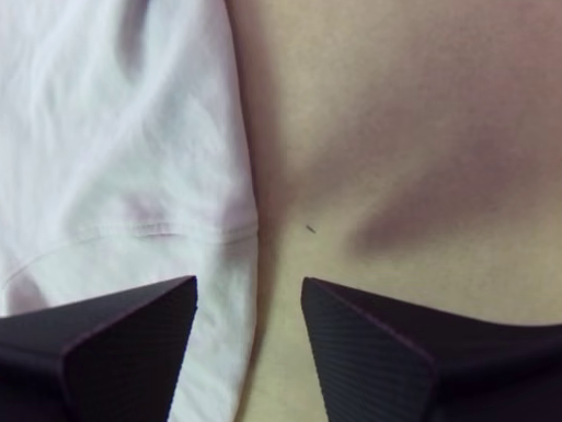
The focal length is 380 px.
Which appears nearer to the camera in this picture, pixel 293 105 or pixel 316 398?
pixel 293 105

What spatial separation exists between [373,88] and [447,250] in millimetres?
56

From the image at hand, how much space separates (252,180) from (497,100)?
82mm

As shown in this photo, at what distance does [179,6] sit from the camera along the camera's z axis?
10.9 centimetres

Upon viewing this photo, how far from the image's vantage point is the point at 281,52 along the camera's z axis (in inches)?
4.23

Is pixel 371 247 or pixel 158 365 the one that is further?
pixel 371 247

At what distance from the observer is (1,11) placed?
0.13m

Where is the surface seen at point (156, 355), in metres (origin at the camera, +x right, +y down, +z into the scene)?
(-0.028, 0.034, 0.080)

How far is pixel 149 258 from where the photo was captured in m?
0.14

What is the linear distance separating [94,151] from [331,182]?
0.09 metres

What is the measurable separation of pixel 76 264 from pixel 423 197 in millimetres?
150

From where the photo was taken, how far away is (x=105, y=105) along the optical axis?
0.418 ft

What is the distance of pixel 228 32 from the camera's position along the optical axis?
0.357ft

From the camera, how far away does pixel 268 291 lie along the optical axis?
134 millimetres

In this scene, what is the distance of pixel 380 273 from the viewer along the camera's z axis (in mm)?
121

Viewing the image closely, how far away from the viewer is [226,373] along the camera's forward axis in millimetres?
150

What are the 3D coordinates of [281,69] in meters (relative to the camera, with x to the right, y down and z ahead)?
(0.000, -0.043, 0.109)

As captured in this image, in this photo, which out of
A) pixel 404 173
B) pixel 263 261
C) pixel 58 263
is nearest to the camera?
pixel 404 173

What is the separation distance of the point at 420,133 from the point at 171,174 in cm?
8.4

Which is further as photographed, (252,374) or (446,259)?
(252,374)

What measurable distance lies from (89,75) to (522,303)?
0.597 feet

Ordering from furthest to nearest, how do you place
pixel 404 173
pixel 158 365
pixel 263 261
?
pixel 263 261 > pixel 404 173 > pixel 158 365

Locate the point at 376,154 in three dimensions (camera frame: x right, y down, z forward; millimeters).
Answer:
(29, -17, 110)
